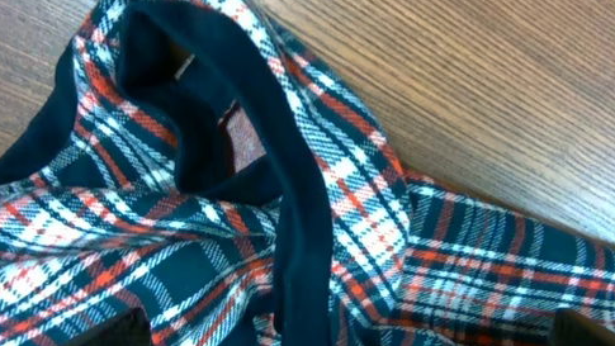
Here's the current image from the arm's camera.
How far to the side of the end effector does the plaid garment at (x=80, y=241) lie in inches? Answer: 4.0 inches left
